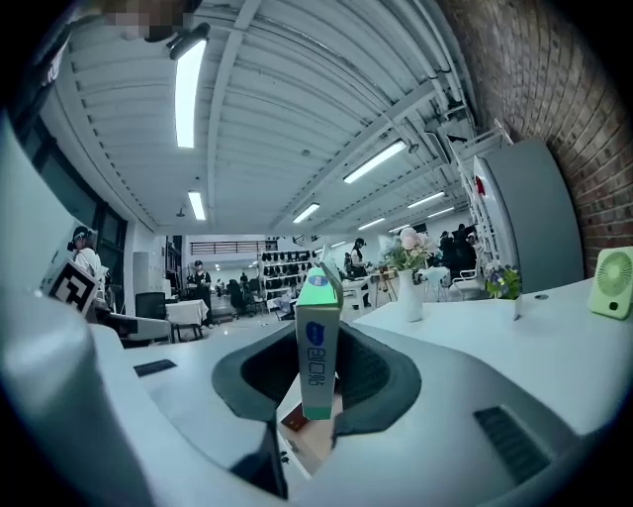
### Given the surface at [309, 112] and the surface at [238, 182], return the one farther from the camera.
surface at [238, 182]

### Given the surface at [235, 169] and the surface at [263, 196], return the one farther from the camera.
surface at [263, 196]

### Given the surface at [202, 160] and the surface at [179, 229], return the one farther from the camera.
surface at [179, 229]

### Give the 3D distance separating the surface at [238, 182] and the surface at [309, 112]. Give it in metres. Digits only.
1.9

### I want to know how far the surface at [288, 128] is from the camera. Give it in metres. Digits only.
1.7

